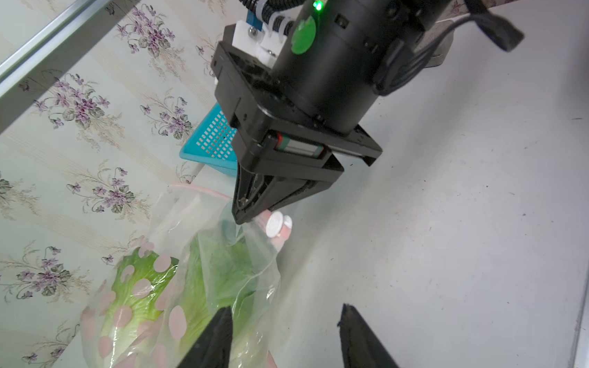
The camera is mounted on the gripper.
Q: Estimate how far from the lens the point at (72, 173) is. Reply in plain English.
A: In this image, the depth of the point at (72, 173) is roughly 50.3 cm.
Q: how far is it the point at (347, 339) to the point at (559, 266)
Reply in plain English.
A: The distance from the point at (347, 339) to the point at (559, 266) is 23.7 cm.
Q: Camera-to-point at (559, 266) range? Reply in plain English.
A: The point at (559, 266) appears at a camera distance of 20.3 cm.
